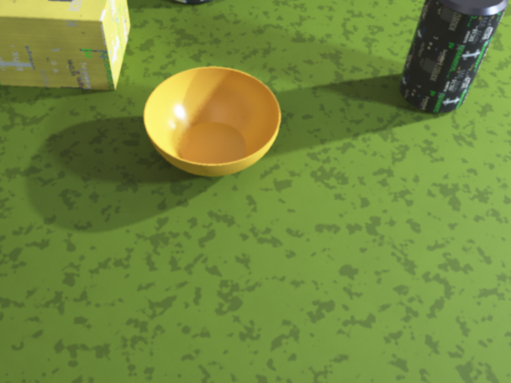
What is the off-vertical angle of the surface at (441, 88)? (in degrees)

0

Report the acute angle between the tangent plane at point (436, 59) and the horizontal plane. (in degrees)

90

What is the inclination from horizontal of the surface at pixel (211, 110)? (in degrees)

44

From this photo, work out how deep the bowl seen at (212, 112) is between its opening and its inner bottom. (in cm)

4.4

